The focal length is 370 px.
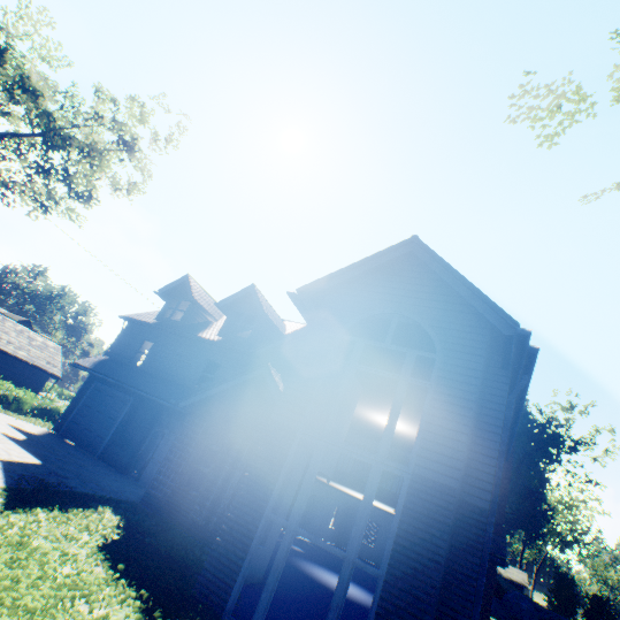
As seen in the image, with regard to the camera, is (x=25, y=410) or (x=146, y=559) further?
(x=25, y=410)

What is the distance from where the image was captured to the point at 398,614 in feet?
19.7

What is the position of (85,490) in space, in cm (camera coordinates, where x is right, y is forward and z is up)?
(-660, 1105, -532)

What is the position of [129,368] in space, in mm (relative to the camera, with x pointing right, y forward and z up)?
(-9549, 19664, -3106)

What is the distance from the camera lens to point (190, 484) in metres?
12.8

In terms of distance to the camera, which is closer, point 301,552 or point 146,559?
point 146,559

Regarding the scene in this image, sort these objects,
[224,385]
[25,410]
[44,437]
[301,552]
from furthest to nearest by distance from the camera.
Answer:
[25,410], [301,552], [44,437], [224,385]

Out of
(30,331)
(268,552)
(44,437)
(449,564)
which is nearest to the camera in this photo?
(449,564)

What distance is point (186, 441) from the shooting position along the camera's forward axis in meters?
13.4

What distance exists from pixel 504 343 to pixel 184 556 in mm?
8685

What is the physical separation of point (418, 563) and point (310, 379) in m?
4.07

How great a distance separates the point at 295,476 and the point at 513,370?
6.68m

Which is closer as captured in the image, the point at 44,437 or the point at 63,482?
the point at 63,482

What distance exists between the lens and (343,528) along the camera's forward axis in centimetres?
3038

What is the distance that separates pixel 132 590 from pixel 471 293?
869 centimetres

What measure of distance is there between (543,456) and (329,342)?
41.2 metres

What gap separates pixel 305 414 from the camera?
839cm

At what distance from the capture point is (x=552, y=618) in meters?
32.5

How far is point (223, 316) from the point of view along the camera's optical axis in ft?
79.6

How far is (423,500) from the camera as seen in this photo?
6.71m

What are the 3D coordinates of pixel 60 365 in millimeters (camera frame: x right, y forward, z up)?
(-21064, 31363, -4660)

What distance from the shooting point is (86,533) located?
27.7 ft

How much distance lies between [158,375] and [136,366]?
73.4 inches
